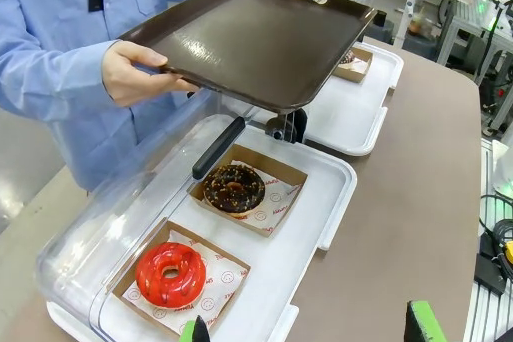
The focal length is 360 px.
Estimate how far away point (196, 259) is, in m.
0.46
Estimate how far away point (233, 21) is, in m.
0.53
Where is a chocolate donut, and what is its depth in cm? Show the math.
Pixel: (233, 187)
Edges: (204, 190), (264, 190)
Size in pixels = 264 − 204 = 60 px
Real size ≈ 9.1 cm
Depth = focal length × real size / size in pixels = 360 × 9.1 / 60 = 54.6 cm
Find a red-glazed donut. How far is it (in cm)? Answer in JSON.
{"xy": [173, 292], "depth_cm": 42.5}
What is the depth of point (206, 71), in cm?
43.5
